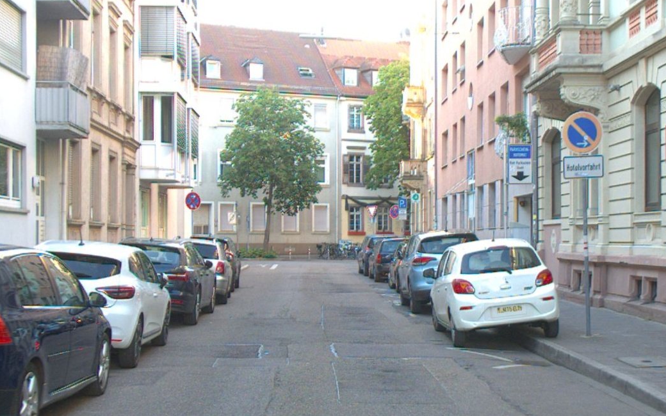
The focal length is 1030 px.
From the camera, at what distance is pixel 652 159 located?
62.5ft

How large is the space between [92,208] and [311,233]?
170 ft

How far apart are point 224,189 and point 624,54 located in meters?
54.6

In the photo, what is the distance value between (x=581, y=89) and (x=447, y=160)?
2569cm

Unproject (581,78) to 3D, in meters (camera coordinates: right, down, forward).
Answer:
(4.96, -2.46, 20.55)

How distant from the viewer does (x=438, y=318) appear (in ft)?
59.0

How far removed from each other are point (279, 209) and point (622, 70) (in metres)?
55.5

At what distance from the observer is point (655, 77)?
1795cm

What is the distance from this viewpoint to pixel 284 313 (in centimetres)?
2192

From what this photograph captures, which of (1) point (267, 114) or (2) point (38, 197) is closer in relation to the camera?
(2) point (38, 197)

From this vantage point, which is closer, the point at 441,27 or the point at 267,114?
the point at 441,27

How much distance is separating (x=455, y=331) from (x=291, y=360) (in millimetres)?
2898

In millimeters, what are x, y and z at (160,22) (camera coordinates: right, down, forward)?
(-6003, -6165, 36406)

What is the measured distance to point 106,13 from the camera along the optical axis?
99.0 ft

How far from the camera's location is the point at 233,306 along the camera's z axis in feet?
79.5

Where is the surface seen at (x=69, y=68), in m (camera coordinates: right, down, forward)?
(-5.81, -2.94, 23.05)

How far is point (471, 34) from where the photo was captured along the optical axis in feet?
125

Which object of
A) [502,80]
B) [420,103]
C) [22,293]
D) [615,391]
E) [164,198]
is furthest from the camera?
[420,103]

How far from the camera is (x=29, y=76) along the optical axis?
873 inches

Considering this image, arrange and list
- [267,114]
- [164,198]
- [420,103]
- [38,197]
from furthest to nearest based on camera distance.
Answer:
[267,114] > [420,103] > [164,198] > [38,197]

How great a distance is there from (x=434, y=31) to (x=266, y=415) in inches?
1620

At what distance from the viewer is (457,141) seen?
1683 inches

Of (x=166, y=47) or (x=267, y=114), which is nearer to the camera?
(x=166, y=47)
